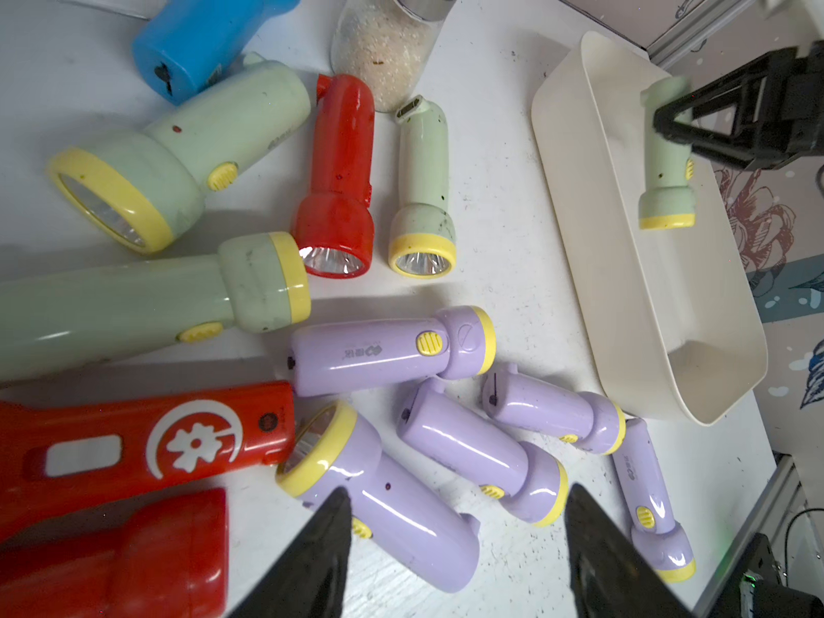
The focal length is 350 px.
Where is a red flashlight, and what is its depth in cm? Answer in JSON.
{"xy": [333, 222], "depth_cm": 18.5}
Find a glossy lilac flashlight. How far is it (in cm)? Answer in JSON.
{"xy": [518, 475], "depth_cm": 22.3}
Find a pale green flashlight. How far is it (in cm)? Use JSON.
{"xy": [423, 230], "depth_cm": 21.6}
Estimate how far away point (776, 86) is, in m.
0.24
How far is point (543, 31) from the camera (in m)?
0.44
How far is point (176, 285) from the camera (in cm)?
14.6
